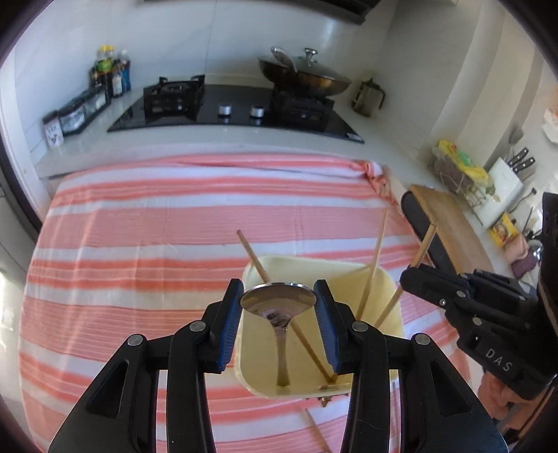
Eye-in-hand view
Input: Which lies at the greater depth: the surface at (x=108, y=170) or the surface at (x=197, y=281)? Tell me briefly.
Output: The surface at (x=108, y=170), it's more distant.
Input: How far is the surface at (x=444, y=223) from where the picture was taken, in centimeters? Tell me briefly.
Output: 39.8 cm, roughly.
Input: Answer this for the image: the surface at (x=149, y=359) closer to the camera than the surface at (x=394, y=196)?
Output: yes
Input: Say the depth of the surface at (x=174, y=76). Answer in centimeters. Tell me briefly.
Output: The surface at (x=174, y=76) sits about 67.1 cm away.
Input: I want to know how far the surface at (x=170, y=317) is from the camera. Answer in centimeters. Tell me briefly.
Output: Depth: 24.4 cm.
